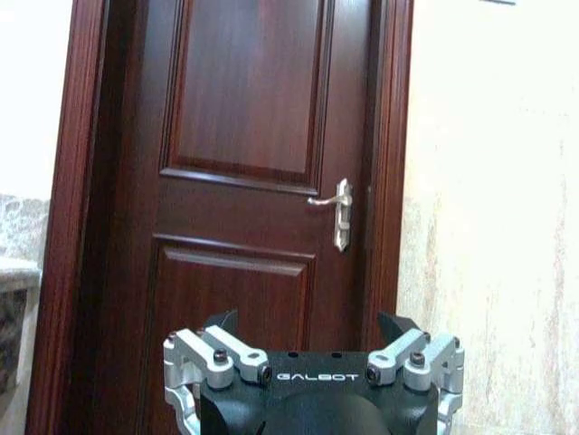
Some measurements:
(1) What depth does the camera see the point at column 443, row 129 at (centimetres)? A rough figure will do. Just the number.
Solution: 73
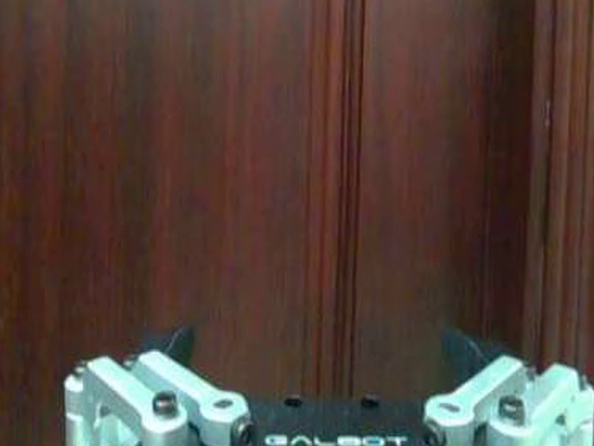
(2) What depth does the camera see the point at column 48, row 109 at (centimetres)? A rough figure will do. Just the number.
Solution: 48
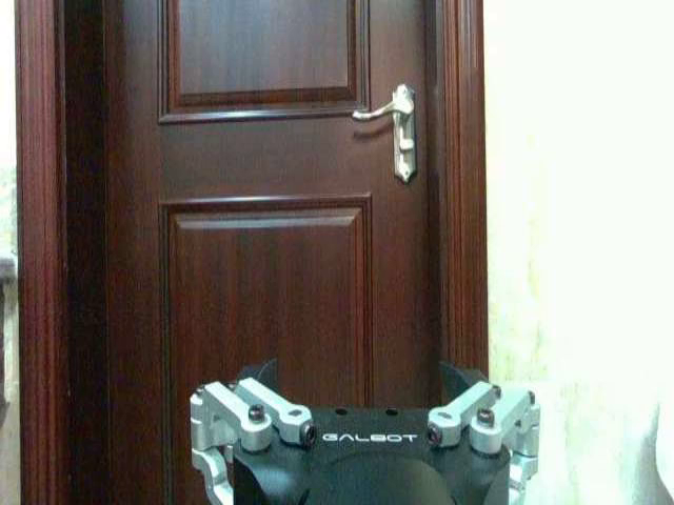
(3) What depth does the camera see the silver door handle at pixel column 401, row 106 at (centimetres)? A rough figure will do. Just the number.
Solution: 67
